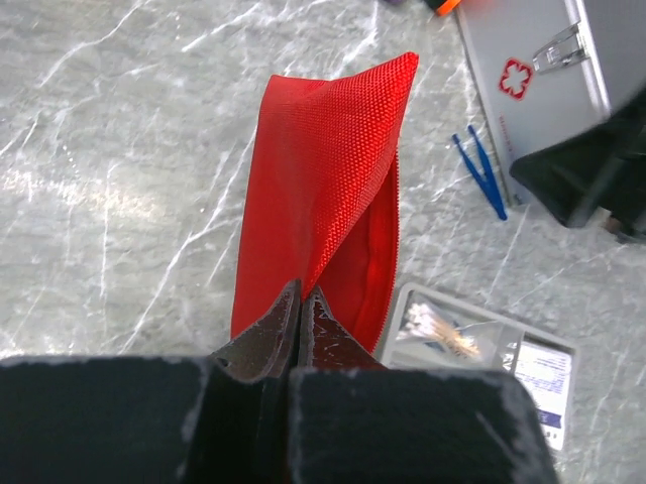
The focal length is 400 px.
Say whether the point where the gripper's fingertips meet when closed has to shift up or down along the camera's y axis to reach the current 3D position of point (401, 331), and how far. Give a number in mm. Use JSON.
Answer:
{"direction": "down", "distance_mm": 59}

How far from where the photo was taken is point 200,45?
314 millimetres

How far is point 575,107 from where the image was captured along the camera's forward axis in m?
0.337

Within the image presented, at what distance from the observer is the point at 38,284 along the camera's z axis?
10.40 inches

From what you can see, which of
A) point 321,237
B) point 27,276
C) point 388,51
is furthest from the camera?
point 388,51

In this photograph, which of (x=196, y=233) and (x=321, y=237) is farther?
(x=196, y=233)

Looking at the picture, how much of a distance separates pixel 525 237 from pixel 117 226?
40.6 centimetres

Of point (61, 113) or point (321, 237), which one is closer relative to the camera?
point (321, 237)

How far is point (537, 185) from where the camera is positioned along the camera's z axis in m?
0.285

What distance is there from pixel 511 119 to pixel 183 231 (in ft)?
1.096

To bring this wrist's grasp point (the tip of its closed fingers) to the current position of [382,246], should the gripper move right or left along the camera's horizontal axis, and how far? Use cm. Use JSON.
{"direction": "right", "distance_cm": 3.4}

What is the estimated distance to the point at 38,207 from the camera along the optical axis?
10.49 inches

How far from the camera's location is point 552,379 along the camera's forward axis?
0.396m

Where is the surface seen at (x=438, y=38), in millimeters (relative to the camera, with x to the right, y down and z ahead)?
(122, -214, 407)

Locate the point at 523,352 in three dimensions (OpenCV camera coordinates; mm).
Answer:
(204, 109, 396)

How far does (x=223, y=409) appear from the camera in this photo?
42 mm

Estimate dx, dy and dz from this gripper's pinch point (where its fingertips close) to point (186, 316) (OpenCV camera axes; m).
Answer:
(-0.097, 0.037, 0.150)

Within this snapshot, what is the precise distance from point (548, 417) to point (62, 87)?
1.668ft

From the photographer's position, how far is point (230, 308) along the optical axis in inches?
12.29

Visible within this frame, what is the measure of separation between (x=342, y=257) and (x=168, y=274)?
0.166 m

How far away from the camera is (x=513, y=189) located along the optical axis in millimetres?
422

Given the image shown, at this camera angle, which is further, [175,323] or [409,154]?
[409,154]

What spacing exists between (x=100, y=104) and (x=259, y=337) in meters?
0.272

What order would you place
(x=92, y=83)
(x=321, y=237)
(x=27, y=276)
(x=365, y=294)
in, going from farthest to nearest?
(x=92, y=83)
(x=27, y=276)
(x=365, y=294)
(x=321, y=237)

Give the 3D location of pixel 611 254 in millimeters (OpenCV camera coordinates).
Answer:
(367, 13, 495)

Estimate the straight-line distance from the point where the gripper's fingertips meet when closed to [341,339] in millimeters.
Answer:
59

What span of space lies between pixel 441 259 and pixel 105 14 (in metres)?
0.351
